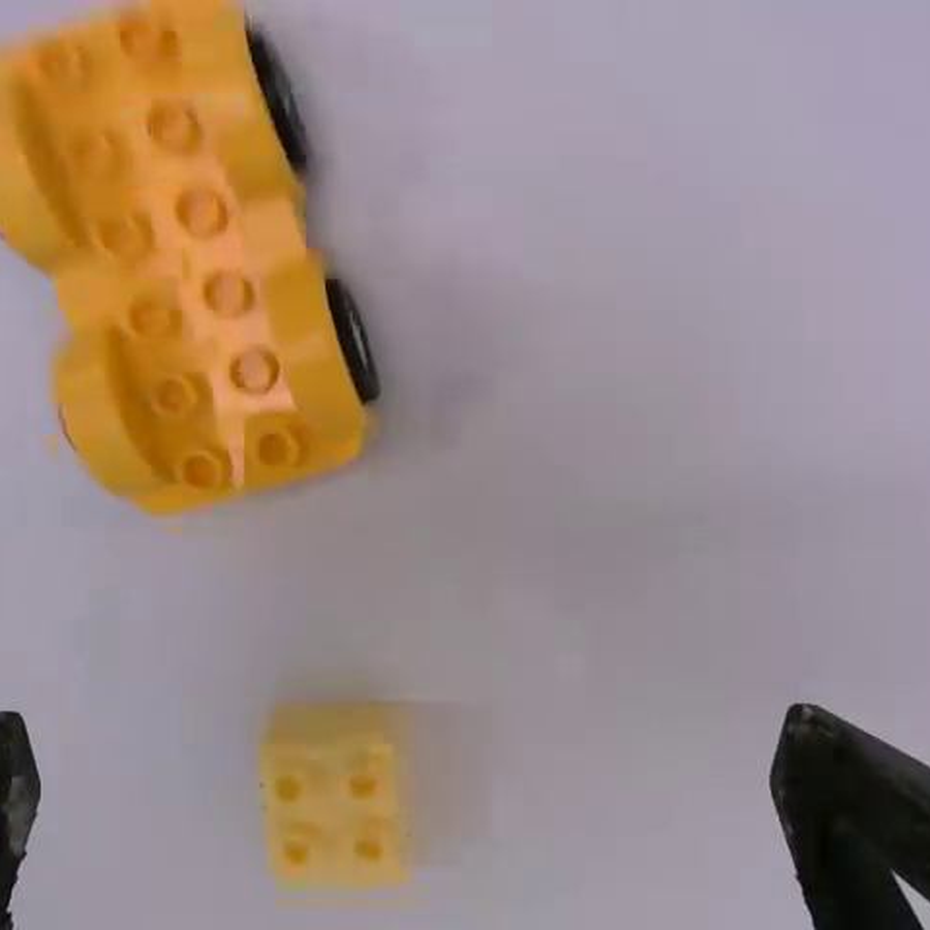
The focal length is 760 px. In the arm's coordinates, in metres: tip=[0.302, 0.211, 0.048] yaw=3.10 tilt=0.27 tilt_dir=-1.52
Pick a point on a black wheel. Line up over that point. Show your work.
Black wheel: at (349, 328)
Going straight down, the gripper lands at: (416, 561)
Offset right in the image ≈ -0.012 m
Offset up in the image ≈ 0.053 m
Image right, in the arm's axes = (cos(yaw), sin(yaw)) = (cos(3.10), sin(3.10)) = (-0.999, 0.042)
Image up, in the arm's axes = (-sin(yaw), cos(yaw)) = (-0.042, -0.999)
Move = offset right × image right + offset up × image up = -0.012 × (-0.999, 0.042) + 0.053 × (-0.042, -0.999) = (0.010, -0.053) m
Target = tip + move = (0.302, 0.211) + (0.010, -0.053) = (0.312, 0.158) m
Length of the move = √(0.010² + (-0.053)²) = 0.054 m
Lined up already (within 0.02 m)? 0.054 ≥ 0.02, so no
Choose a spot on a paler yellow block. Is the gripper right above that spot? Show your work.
Paler yellow block: at (332, 760)
Going straight down, the gripper lands at: (416, 561)
Offset right in the image ≈ -0.018 m
Offset up in the image ≈ -0.039 m
Image right, in the arm's axes = (cos(yaw), sin(yaw)) = (cos(3.10), sin(3.10)) = (-0.999, 0.042)
Image up, in the arm's axes = (-sin(yaw), cos(yaw)) = (-0.042, -0.999)
Move = offset right × image right + offset up × image up = -0.018 × (-0.999, 0.042) + (-0.039) × (-0.042, -0.999) = (0.020, 0.038) m
Target = tip + move = (0.302, 0.211) + (0.020, 0.038) = (0.322, 0.249) m
Length of the move = √(0.020² + 0.038²) = 0.043 m
Lined up (within 0.02 m)? 0.043 ≥ 0.02, so no
